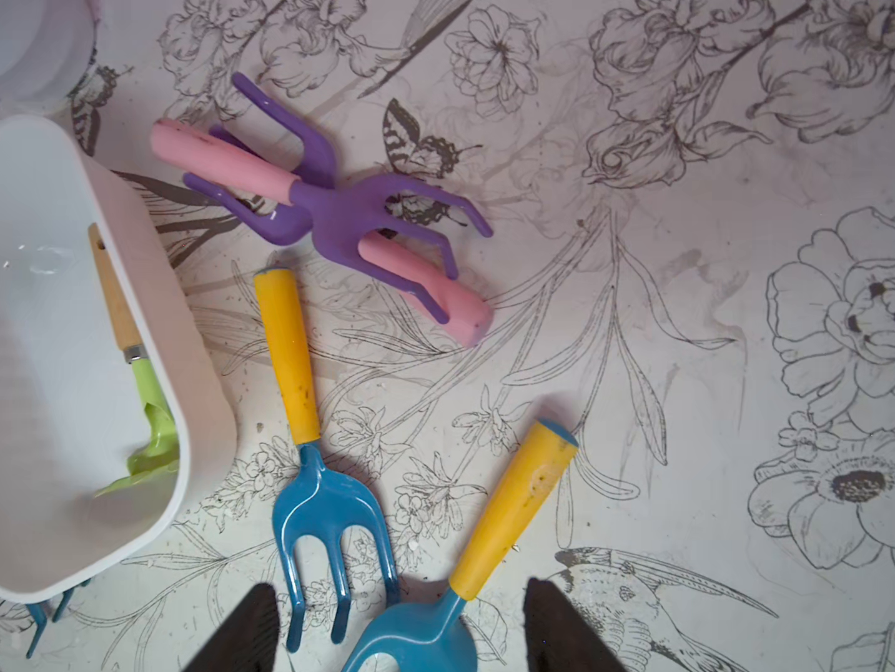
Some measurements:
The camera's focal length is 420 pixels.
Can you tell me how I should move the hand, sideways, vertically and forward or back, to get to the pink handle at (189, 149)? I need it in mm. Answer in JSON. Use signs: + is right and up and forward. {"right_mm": -131, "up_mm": 84, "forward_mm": 219}
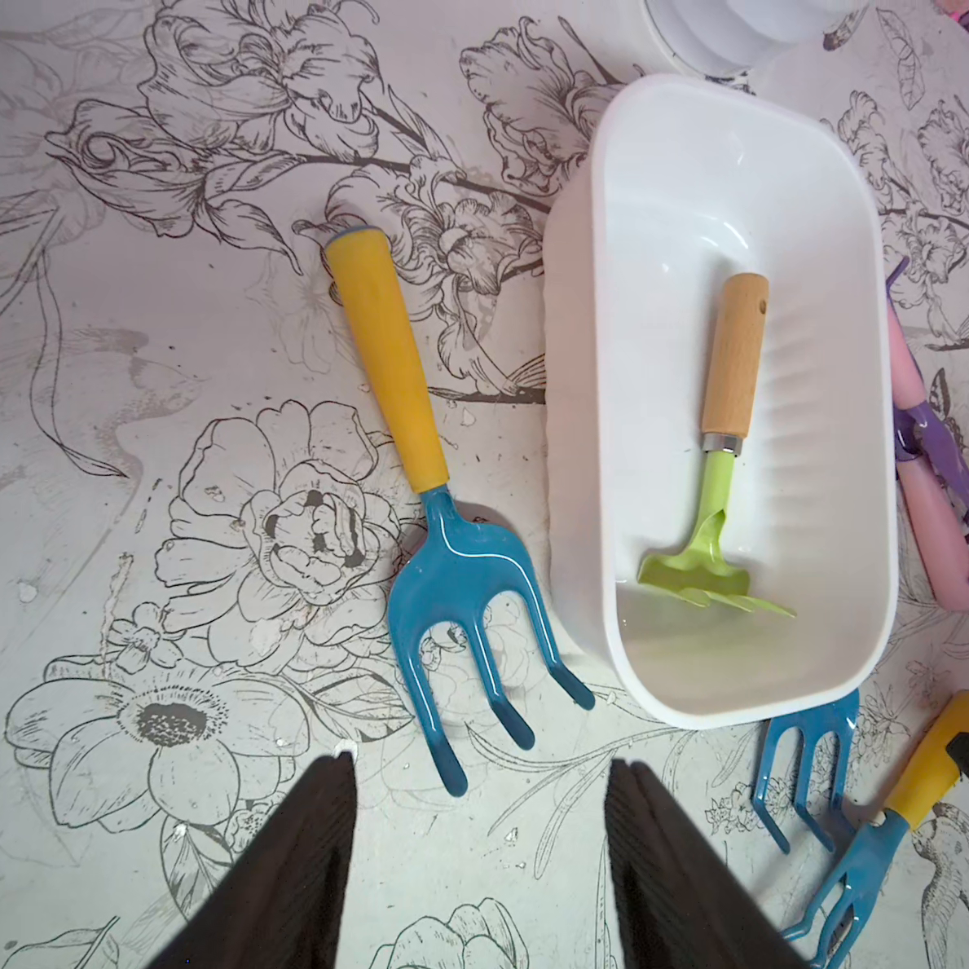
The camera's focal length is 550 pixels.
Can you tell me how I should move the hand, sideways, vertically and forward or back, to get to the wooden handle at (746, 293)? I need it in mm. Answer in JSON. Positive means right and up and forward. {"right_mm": 136, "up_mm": 41, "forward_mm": 230}
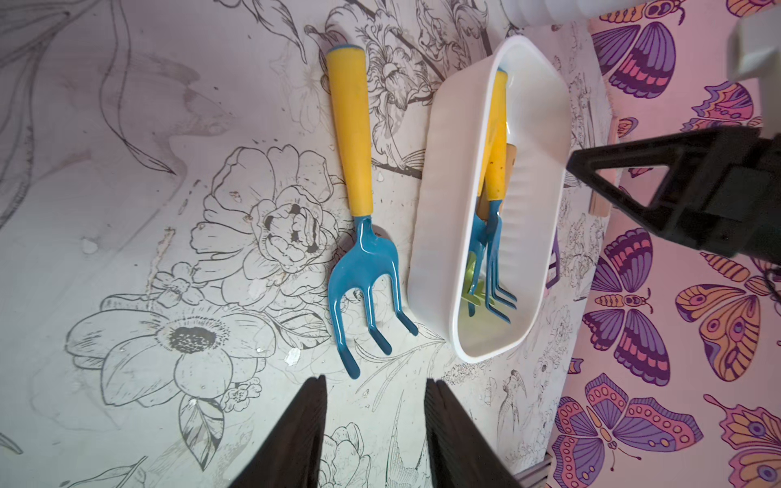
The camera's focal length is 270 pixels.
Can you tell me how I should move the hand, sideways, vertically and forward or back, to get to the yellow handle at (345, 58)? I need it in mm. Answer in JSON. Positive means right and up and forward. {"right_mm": -19, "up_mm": 105, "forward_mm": 136}
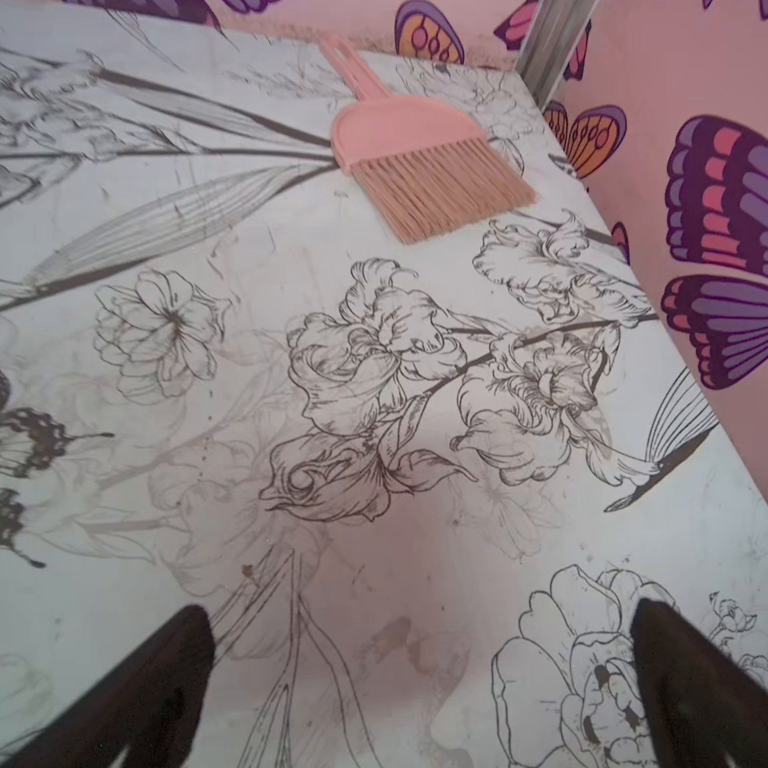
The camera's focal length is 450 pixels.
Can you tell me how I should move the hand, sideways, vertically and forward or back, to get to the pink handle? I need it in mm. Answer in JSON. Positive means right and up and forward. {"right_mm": -60, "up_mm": 135, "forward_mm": 337}
